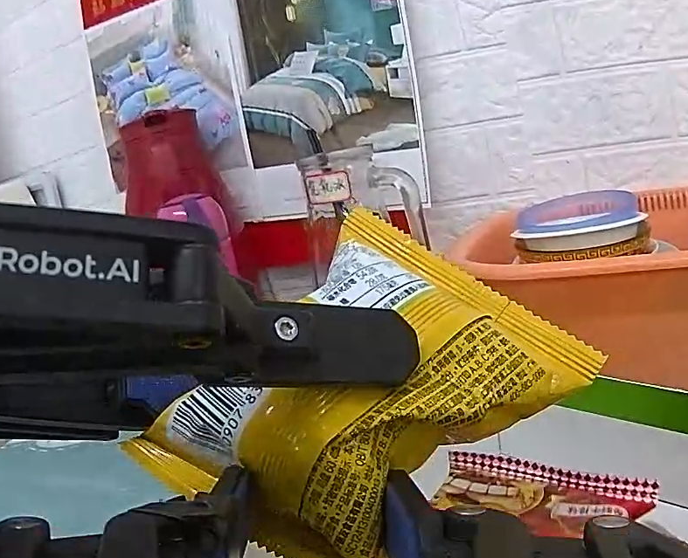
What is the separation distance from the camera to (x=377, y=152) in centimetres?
63.3

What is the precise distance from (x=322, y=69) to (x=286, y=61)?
4.1cm

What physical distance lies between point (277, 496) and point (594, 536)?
66 mm

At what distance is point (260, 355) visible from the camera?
0.118 m

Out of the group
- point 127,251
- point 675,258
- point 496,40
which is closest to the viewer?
point 127,251

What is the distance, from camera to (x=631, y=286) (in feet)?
1.185

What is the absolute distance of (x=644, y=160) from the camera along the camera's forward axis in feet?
1.874

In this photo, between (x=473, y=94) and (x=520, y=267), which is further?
(x=473, y=94)

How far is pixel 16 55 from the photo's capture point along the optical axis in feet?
2.581

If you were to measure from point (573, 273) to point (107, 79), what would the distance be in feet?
1.979

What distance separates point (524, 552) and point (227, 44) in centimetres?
66.7

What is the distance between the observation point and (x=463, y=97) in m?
0.617

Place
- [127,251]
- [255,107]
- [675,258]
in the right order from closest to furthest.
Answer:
1. [127,251]
2. [675,258]
3. [255,107]

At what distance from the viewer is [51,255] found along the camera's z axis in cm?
8.6

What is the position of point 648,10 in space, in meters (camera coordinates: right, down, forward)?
(0.286, -0.255, 0.530)

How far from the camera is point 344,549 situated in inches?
4.79

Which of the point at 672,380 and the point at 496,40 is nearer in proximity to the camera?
the point at 672,380

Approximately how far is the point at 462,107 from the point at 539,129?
7.8 centimetres

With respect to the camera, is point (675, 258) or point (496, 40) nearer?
point (675, 258)

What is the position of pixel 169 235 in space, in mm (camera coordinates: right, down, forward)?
(-27, -7, 97)

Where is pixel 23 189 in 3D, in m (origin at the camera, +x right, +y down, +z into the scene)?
(-0.427, -0.125, 0.796)

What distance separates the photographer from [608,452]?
1.056 ft
